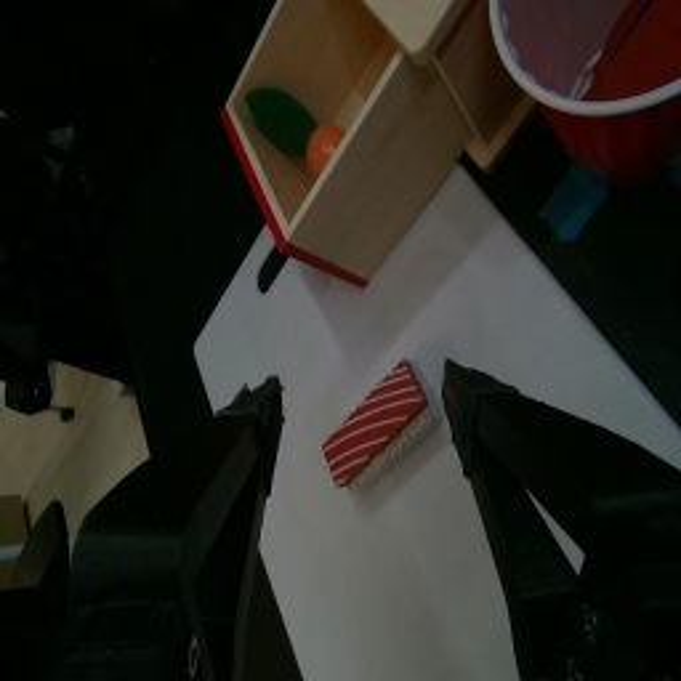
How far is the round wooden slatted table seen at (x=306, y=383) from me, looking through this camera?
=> I can't spot any round wooden slatted table.
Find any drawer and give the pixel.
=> (x=360, y=166)
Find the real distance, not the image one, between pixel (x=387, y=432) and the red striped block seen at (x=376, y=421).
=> I'd say 0.010 m.
